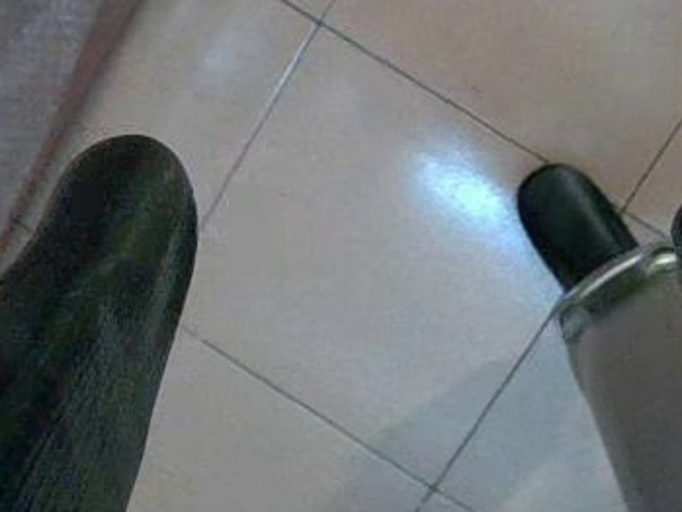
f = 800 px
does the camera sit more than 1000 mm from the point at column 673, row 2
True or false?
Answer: false
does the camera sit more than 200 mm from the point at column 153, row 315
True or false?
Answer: false
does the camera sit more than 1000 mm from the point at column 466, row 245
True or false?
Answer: false
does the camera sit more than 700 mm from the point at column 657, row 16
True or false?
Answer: false
